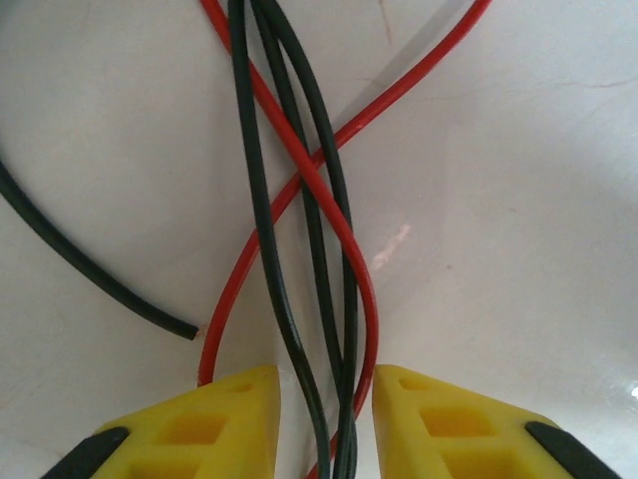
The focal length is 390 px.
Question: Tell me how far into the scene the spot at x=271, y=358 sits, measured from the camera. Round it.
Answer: That's 10cm.

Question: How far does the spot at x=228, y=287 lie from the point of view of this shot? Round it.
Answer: Roughly 9cm from the viewpoint.

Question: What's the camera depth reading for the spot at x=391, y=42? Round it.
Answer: Estimated at 9cm.

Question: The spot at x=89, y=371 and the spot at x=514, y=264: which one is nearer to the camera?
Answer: The spot at x=89, y=371.

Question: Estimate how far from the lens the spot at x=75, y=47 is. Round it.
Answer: 7cm from the camera.

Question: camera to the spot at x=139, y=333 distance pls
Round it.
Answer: It's roughly 9cm from the lens.

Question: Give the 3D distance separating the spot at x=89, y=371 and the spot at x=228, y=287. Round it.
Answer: 4cm or so.

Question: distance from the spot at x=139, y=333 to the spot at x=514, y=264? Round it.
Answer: 10cm or so.

